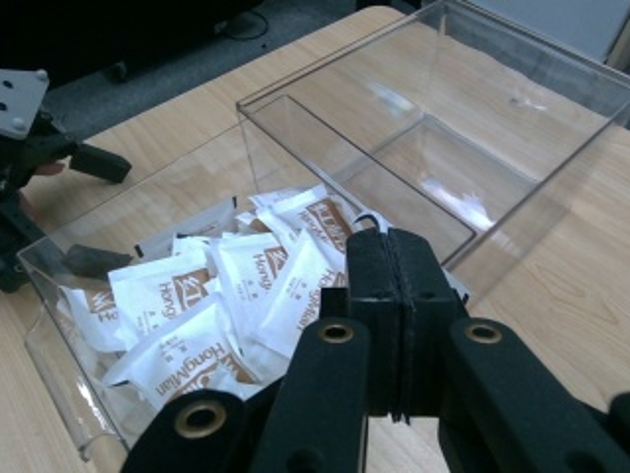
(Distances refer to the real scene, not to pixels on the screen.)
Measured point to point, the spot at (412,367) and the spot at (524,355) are 0.9 inches apart.
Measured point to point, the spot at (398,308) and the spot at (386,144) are 12.5 inches apart.
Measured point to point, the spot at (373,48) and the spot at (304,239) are 5.8 inches apart.
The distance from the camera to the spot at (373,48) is 11.5 inches.
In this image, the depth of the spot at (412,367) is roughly 3.1 inches.
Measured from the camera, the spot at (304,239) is 9.5 inches away.
